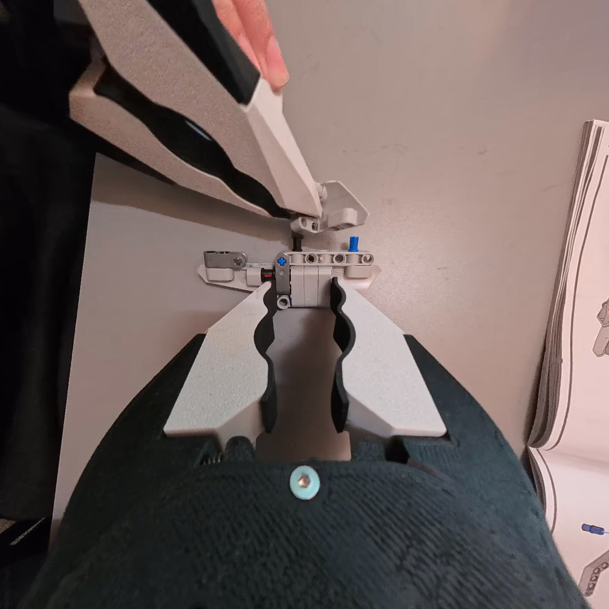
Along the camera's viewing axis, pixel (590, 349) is 14.4 cm out.
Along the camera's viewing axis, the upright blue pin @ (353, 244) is 14.3 cm out.
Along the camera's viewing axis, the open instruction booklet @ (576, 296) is 14.8 cm out.
